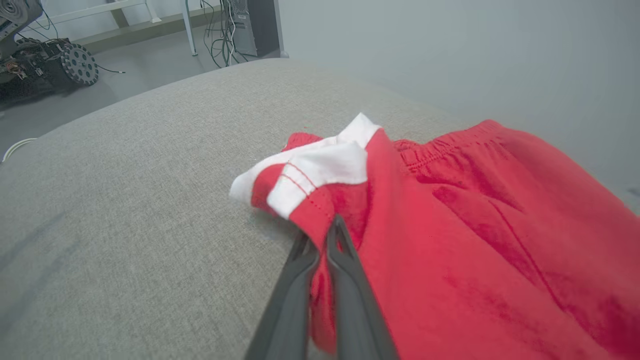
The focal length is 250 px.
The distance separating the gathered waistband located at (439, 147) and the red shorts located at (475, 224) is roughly six centimetres.
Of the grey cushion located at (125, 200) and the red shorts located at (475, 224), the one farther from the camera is the grey cushion.
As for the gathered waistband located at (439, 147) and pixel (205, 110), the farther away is pixel (205, 110).
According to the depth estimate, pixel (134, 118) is thirty-one centimetres from the camera.
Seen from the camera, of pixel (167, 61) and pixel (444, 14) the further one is pixel (167, 61).
